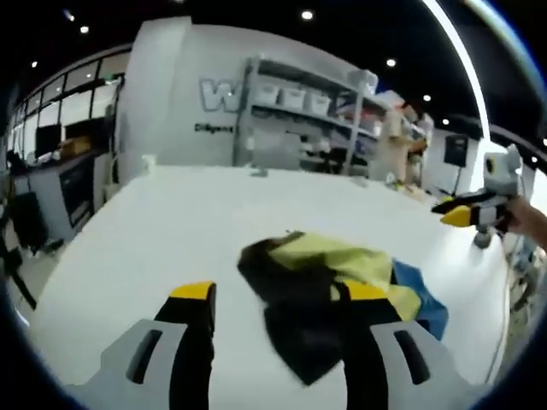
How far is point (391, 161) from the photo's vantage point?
4.580ft

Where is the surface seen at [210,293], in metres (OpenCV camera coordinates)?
(-0.039, 0.051, 0.091)

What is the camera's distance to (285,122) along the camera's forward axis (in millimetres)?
2541

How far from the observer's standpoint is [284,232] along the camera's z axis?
388mm

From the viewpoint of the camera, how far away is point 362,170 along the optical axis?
2.576 metres

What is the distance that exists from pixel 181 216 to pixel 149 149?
2.157 meters

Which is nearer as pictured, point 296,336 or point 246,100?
point 296,336

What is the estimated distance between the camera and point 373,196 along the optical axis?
830mm

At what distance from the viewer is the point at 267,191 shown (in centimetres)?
61.7

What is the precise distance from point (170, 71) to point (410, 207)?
276.6cm

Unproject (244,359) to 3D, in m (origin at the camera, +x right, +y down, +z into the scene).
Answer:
(-0.034, 0.157, 0.134)

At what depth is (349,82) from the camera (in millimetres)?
2385

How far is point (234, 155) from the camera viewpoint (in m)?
2.476

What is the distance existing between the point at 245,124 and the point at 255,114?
66.3 cm

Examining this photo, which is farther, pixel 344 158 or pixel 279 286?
pixel 344 158

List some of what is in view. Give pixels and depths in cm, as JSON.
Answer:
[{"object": "garment", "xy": [330, 294], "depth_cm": 19.8}]

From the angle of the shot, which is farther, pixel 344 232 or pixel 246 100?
pixel 246 100

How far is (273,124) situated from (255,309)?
2627 mm
